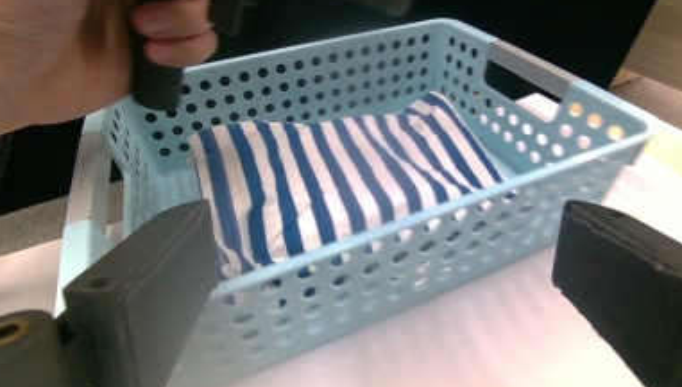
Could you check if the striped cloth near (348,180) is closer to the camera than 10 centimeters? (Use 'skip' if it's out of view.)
Nope

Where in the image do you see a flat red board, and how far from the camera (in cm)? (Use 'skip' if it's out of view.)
skip

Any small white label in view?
Nope

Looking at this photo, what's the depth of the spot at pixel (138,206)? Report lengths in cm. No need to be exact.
25 centimeters, roughly.

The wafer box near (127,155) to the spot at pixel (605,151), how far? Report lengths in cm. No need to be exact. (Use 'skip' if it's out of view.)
skip

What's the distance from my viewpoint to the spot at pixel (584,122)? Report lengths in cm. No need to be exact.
24 centimeters.

